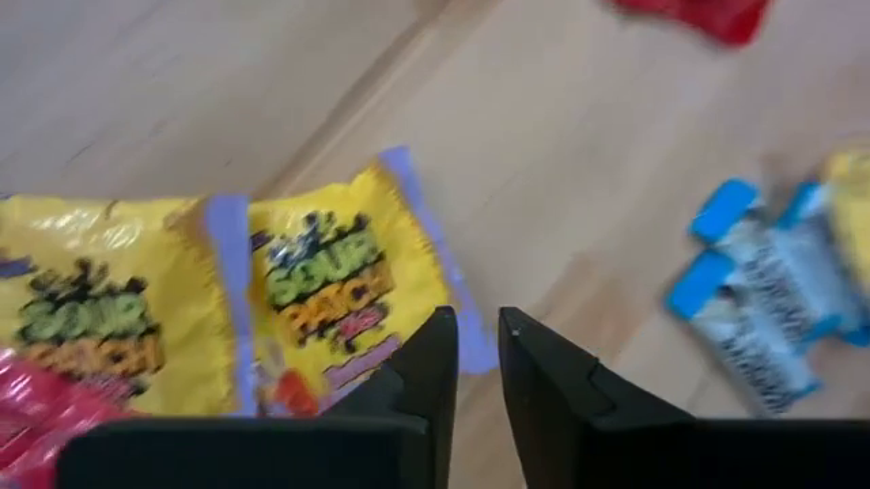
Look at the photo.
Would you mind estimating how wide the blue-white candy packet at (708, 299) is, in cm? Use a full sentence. In reality, the blue-white candy packet at (708, 299) is 2.8 centimetres wide.
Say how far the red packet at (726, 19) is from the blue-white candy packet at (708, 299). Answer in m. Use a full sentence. The distance separating the red packet at (726, 19) and the blue-white candy packet at (708, 299) is roughly 0.121 metres.
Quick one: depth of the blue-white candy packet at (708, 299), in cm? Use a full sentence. Looking through the camera, the blue-white candy packet at (708, 299) is about 18.2 centimetres away.
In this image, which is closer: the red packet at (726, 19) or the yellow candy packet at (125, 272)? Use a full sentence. Looking at the red packet at (726, 19) and the yellow candy packet at (125, 272), the camera sits closer to the yellow candy packet.
